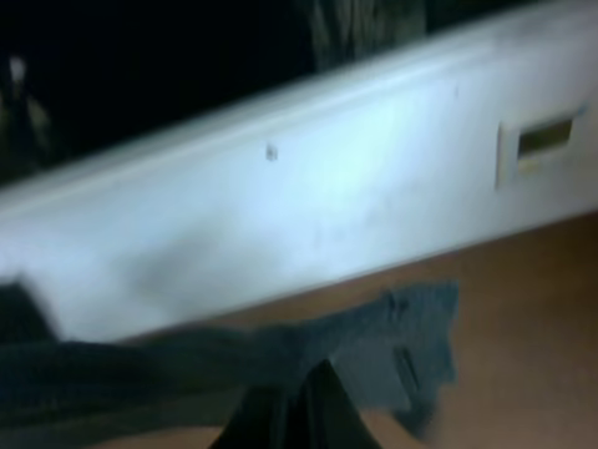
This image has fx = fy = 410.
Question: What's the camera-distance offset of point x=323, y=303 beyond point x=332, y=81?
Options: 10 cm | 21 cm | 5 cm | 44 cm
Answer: 21 cm

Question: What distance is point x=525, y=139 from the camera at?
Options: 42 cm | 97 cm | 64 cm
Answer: 64 cm

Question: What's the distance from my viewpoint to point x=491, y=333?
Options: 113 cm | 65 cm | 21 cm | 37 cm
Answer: 65 cm

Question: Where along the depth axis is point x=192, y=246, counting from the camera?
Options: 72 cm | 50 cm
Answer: 72 cm

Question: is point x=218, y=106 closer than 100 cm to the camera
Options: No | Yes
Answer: Yes

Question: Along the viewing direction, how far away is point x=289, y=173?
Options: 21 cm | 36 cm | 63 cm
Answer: 63 cm

